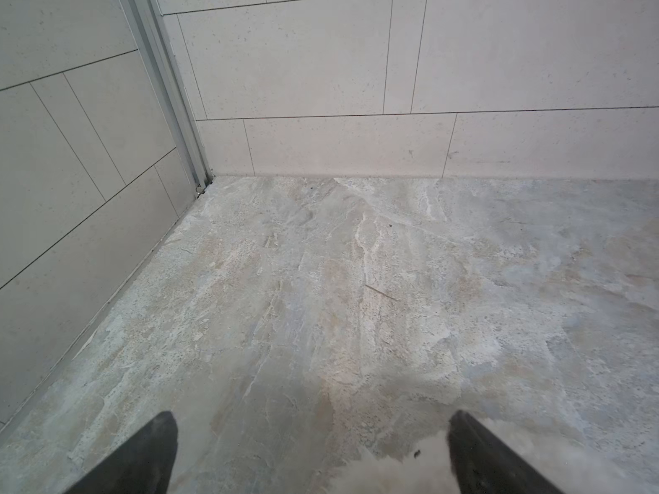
[request] I'm trying to figure out if the spot at (483, 470) or the spot at (621, 441) is closer to the camera. Which?
[reply] The spot at (483, 470), by the look of it.
[request] I'm trying to figure out if the spot at (340, 406) or the spot at (481, 340) is closer to the camera. Which?
[reply] The spot at (340, 406), by the look of it.
[request] I'm trying to figure out if the spot at (551, 271) or the spot at (287, 371) is closer to the camera. Which?
[reply] The spot at (287, 371), by the look of it.
[request] Depth estimate for the spot at (322, 343), please. Give it in cm.
[reply] I'd estimate 23.1 centimetres.
